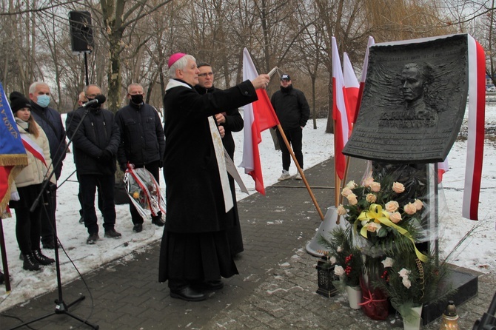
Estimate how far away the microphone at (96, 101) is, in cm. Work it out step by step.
Edges: (84, 106), (104, 95)
Actual span across the line of sight ≈ 18.3 cm
Span in pixels = sqrt((104 - 84)^2 + (106 - 95)^2) = 23 px
Focal length ≈ 460 px
Depth = focal length * actual span / span in pixels = 460 * 18.3 / 23 = 366.0 cm
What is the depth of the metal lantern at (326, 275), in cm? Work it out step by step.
Edges: (321, 258), (328, 297)
Actual span across the line of sight ≈ 33.2 cm
Span in pixels = sqrt((328 - 321)^2 + (297 - 258)^2) = 40 px
Depth = focal length * actual span / span in pixels = 460 * 33.2 / 40 = 381.8 cm
